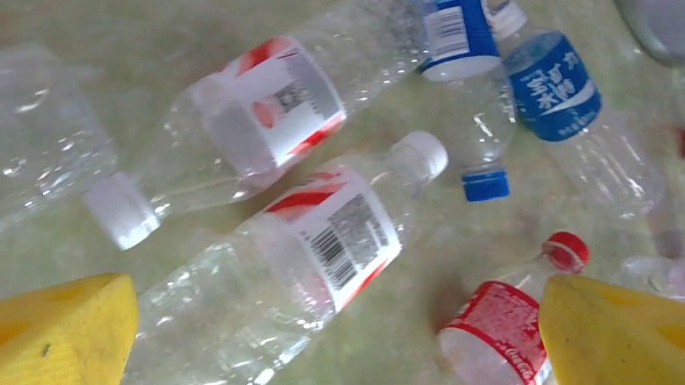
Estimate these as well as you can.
[request] To have a horizontal scan of the image reach the white-capped bottle at pixel (233, 315) only after the blue-capped bottle at pixel (478, 121), should it begin at the left or right edge?
[reply] right
[request] In a left-right flipped copy of this picture, which side would the blue-capped bottle at pixel (478, 121) be on relative to the white-capped bottle at pixel (233, 315), left or right?
[reply] left
[request] Relative to the blue-capped bottle at pixel (478, 121), does the white-capped bottle at pixel (233, 315) belong to the background or the foreground of the shot?
[reply] the foreground
